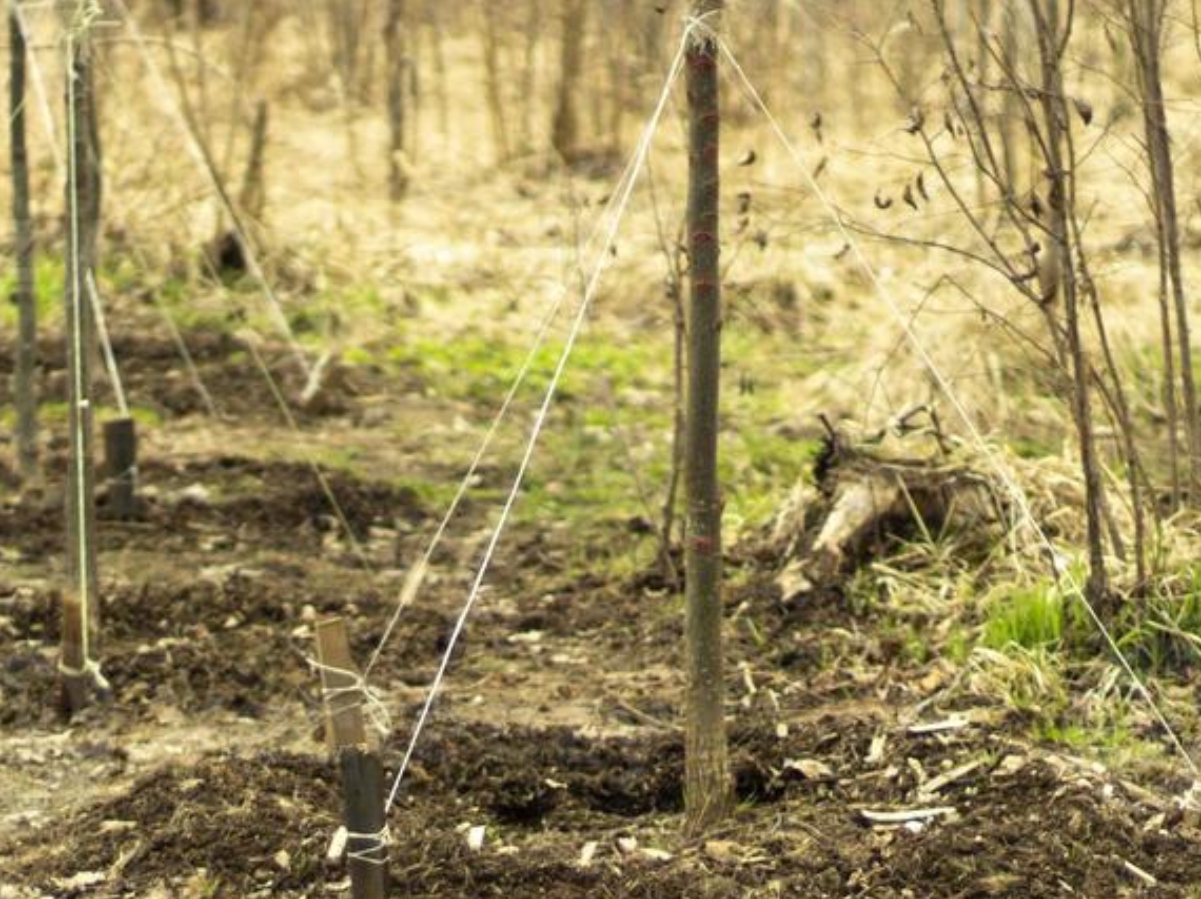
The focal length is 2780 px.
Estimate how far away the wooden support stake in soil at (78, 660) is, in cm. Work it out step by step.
Edge pixels: (73, 592), (75, 714)
Actual span ≈ 36.1 cm
Span in pixels = √((75 − 73)² + (714 − 592)²) = 122 px
Distance = focal length × actual span ÷ span in pixels = 2780 × 36.1 ÷ 122 = 822.6 cm
